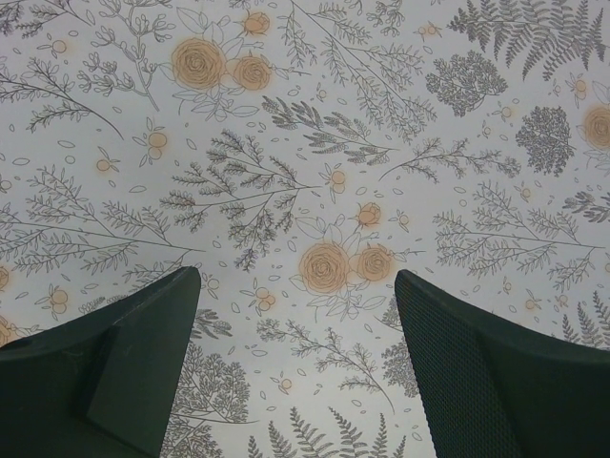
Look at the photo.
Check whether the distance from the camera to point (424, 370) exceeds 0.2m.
no
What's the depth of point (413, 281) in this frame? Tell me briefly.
The camera is separated from point (413, 281) by 0.128m.
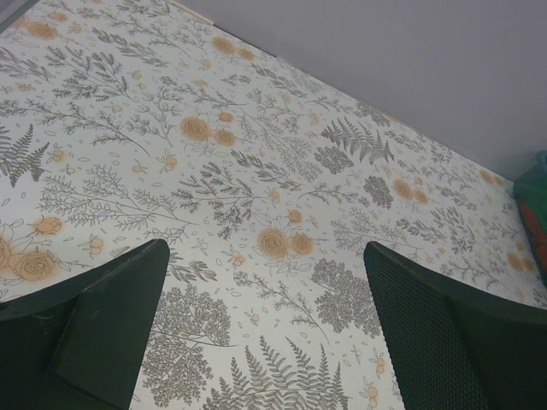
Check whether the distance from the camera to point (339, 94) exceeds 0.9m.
no
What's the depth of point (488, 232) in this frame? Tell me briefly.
The camera is separated from point (488, 232) by 0.618m.
